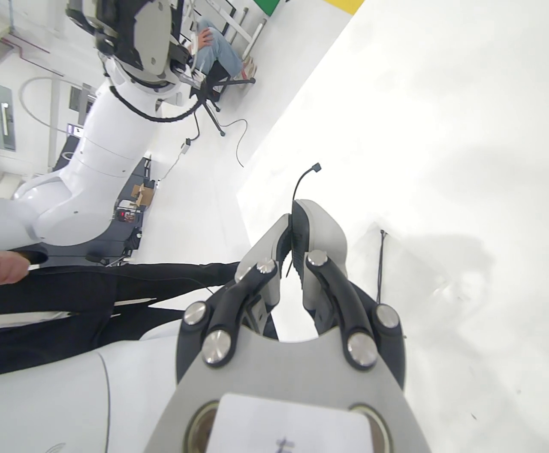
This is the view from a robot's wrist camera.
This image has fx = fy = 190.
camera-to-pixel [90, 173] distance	12 inches.
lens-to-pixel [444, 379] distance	8 inches.
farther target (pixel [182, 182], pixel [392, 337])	Pixel [182, 182].
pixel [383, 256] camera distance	10 inches.
